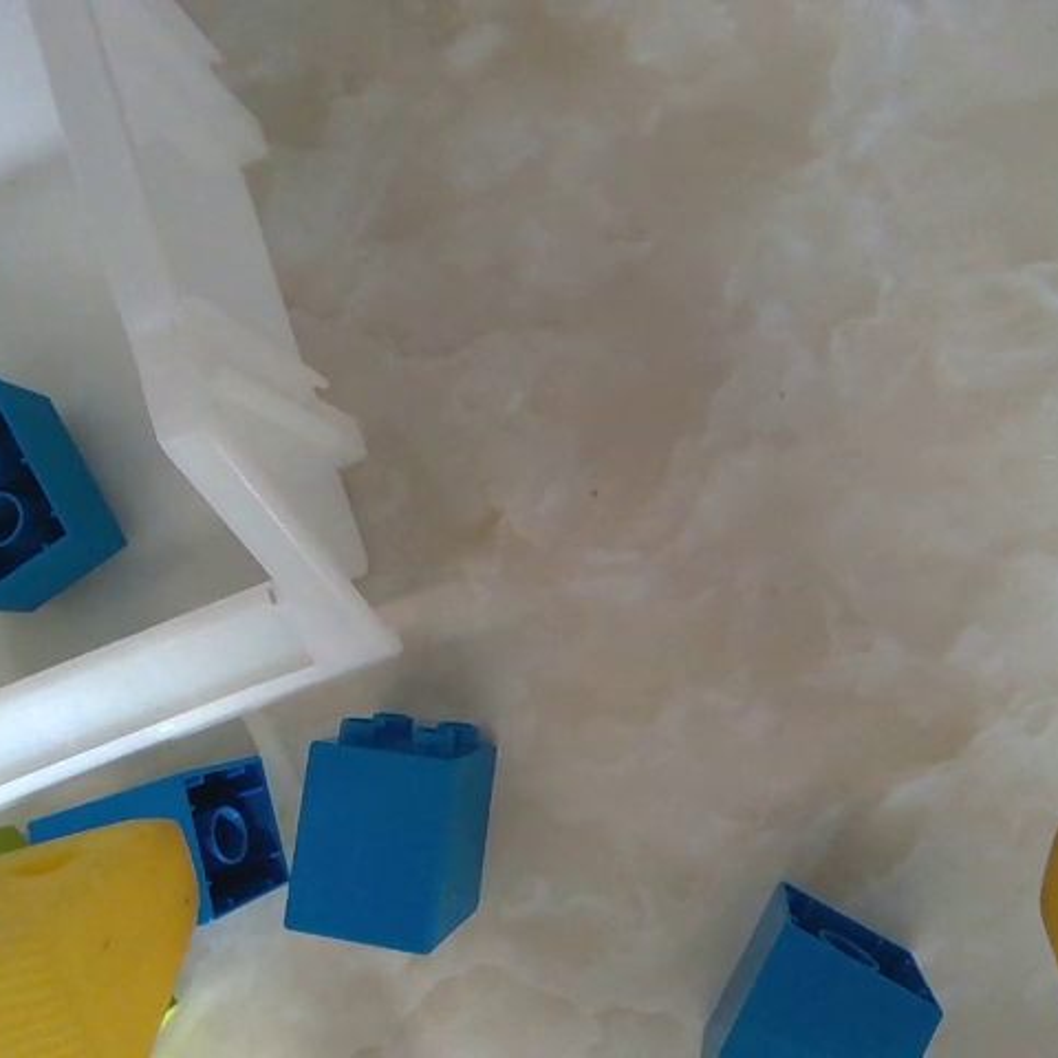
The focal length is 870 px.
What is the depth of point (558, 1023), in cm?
19.6
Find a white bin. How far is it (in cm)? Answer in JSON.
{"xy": [113, 93], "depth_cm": 15.4}
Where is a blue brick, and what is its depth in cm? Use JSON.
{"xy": [391, 827], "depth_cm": 17.5}
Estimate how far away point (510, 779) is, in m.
0.20
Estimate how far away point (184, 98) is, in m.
0.19
